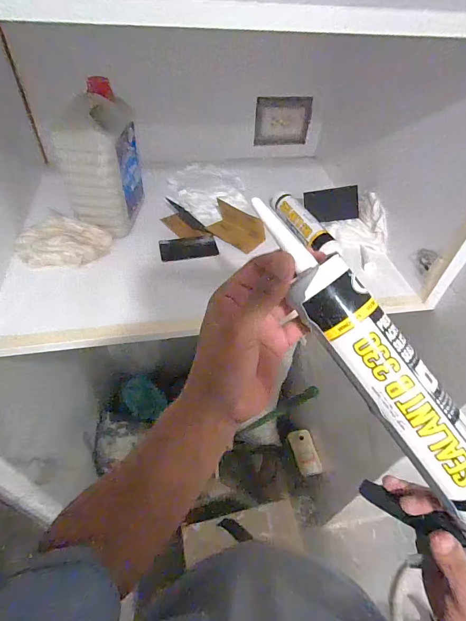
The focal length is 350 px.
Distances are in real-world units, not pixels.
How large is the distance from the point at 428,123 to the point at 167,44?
60.4 cm

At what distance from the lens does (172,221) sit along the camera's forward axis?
2.496 ft

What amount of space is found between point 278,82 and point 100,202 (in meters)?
0.580

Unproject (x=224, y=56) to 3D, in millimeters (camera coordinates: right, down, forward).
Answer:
(-20, -621, 847)

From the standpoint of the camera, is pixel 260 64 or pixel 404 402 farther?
pixel 260 64

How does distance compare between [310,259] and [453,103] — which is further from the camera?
[453,103]

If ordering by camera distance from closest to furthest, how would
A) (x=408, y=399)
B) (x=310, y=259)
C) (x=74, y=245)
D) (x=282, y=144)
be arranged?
1. (x=408, y=399)
2. (x=310, y=259)
3. (x=74, y=245)
4. (x=282, y=144)

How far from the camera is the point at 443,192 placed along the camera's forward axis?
1.929 ft

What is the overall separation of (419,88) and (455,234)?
26.2 cm

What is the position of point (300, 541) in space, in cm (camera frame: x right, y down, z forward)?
(22.4, 77.0, 115.6)

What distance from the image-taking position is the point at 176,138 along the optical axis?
0.932 m

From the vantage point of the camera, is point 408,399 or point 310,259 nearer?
point 408,399

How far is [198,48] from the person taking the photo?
0.828 m

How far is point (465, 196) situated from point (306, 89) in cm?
56.5

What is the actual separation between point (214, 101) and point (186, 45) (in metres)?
0.134

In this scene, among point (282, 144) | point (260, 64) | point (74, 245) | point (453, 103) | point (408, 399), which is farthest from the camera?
point (282, 144)

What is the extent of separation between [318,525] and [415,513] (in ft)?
4.059

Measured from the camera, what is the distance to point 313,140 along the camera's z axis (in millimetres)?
986

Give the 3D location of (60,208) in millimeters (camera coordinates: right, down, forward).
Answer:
(-391, -230, 786)

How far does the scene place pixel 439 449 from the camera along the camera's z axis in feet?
0.788

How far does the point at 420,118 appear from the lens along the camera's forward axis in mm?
609

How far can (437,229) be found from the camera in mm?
604

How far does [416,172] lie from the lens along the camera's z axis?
25.15 inches
